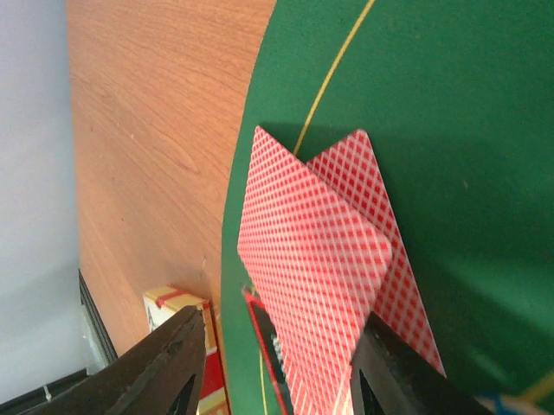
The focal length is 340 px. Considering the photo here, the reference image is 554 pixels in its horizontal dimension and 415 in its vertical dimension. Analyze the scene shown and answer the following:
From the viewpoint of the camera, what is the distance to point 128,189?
0.29 metres

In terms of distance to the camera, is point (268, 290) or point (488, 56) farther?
point (268, 290)

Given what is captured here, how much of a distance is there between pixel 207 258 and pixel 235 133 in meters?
0.08

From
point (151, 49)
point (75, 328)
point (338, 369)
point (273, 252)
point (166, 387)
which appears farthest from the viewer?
point (75, 328)

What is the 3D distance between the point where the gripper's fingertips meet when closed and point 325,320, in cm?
1.7

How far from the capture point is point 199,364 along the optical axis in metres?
0.09

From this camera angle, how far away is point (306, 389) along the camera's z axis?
0.12 meters

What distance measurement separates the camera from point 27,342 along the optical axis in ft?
1.98

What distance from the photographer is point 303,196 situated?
0.376ft

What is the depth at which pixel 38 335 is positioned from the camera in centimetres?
60.8

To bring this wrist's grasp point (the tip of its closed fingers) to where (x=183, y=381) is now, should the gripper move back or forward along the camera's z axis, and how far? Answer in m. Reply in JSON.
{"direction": "back", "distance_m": 0.017}

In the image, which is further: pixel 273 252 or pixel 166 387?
pixel 273 252

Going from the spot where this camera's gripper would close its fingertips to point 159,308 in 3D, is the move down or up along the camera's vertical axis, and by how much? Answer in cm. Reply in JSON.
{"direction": "down", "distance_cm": 3.1}

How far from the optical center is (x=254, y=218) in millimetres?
143

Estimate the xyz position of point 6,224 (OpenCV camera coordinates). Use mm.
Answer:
(-390, 25, 483)

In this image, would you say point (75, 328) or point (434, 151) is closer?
point (434, 151)

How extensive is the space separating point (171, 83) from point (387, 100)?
0.15m

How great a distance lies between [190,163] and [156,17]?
9.1 centimetres

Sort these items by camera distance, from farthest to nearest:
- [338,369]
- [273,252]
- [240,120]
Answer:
[240,120] → [273,252] → [338,369]

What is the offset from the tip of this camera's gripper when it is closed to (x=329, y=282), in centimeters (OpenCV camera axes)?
(1.5, -1.1, 0.8)

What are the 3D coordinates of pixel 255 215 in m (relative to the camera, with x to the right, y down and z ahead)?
(-0.009, 0.004, 0.142)

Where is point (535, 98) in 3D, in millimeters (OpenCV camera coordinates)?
(53, -23, 69)

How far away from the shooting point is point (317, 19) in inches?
4.30

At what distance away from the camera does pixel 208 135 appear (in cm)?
17.6

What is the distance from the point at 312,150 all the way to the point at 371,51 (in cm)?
3.6

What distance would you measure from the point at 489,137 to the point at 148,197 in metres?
0.23

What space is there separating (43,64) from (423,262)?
0.50m
